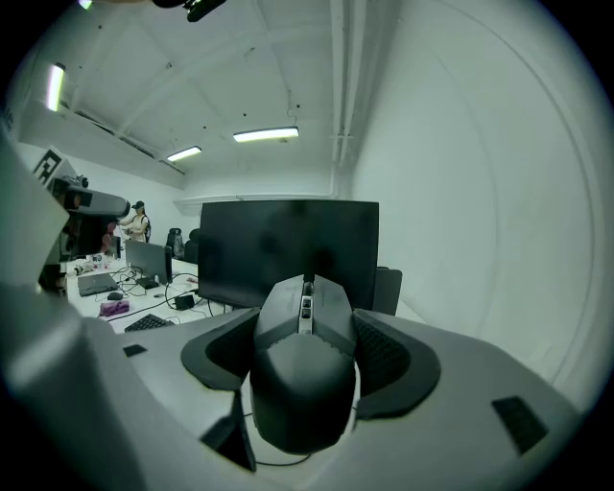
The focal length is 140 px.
Give the pixel coordinates of a computer mouse. Write absent for anything that's not in the picture. (305, 369)
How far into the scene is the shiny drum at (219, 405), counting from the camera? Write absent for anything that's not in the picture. absent
